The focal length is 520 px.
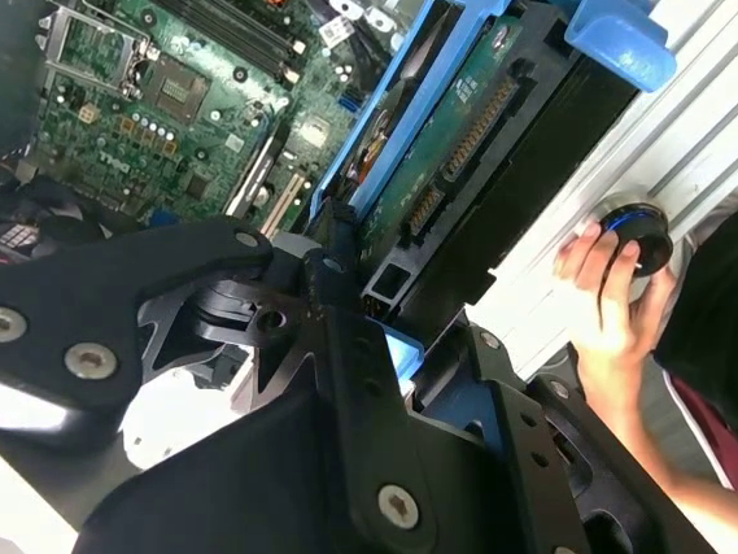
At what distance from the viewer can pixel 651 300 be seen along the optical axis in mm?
466

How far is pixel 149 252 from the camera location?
90 mm

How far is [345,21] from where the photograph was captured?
12.50 inches

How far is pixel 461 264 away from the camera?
0.125 metres

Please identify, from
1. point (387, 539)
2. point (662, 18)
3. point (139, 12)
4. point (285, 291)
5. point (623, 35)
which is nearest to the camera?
point (387, 539)

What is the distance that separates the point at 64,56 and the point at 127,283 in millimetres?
386

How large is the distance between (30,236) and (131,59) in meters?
0.154

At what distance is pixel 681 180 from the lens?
1.516ft

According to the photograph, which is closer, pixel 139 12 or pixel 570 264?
pixel 139 12

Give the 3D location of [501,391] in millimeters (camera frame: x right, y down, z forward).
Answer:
(26, 22, 101)

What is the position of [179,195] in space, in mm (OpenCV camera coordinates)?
(-166, -72, 445)

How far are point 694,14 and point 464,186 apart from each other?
1.296 feet

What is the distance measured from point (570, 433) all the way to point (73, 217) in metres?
0.375

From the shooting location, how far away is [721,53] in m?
0.407

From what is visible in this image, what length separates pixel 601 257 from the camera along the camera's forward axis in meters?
0.445

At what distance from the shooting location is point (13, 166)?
39.5 cm

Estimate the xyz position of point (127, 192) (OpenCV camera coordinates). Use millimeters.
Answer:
(-209, -73, 438)

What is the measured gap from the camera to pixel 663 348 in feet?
2.625

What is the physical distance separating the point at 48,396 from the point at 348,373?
4.1 centimetres

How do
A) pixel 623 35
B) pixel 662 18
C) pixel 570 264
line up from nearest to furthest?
pixel 623 35, pixel 662 18, pixel 570 264

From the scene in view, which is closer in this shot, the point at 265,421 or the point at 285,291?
the point at 265,421

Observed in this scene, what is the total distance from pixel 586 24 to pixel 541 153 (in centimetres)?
2.6

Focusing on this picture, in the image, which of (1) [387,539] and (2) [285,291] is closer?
(1) [387,539]
